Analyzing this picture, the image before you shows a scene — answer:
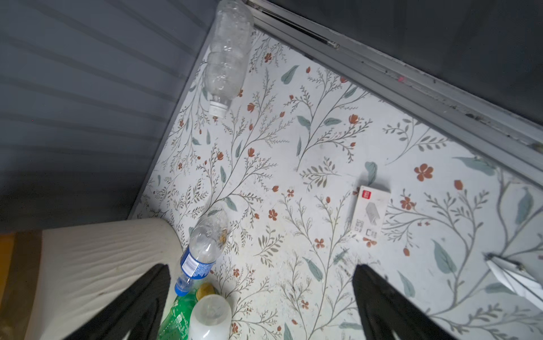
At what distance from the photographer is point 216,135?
380 millimetres

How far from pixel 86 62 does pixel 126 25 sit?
92 mm

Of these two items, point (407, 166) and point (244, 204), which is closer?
point (407, 166)

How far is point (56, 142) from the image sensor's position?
369mm

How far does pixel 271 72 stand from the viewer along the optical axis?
0.316m

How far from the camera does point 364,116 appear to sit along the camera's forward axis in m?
0.240

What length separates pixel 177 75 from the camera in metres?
0.444

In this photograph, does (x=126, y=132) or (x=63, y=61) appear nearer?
(x=63, y=61)

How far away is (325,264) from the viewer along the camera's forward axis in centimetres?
25.9

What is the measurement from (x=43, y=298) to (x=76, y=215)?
0.324 meters

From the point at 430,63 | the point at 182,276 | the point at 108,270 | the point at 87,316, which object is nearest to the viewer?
the point at 430,63

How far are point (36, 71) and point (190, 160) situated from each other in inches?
10.35

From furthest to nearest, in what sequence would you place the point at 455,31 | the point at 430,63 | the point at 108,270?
1. the point at 108,270
2. the point at 430,63
3. the point at 455,31

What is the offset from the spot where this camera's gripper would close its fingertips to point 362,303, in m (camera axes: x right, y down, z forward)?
(0.049, 0.012, -0.003)

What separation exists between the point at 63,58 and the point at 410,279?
0.568m

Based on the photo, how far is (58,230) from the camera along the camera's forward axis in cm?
31.5

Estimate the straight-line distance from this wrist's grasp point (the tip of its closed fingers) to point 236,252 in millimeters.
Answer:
270

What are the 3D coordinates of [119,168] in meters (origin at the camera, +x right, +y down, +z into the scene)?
(-0.365, 0.006, 0.490)

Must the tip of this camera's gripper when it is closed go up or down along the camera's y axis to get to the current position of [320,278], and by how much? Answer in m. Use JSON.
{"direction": "down", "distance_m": 0.095}

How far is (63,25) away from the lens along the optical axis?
287 mm

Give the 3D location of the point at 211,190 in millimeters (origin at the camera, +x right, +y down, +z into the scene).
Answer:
(-102, 47, 383)

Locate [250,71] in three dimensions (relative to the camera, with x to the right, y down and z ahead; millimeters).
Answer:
(-21, -157, 340)

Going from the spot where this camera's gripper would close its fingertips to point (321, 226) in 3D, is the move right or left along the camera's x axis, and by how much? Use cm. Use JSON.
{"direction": "right", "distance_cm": 8.3}

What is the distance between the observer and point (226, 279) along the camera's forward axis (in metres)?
0.354

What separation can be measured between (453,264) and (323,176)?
0.500 feet

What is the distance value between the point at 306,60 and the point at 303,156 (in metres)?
0.135

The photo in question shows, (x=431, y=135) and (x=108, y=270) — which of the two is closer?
(x=431, y=135)
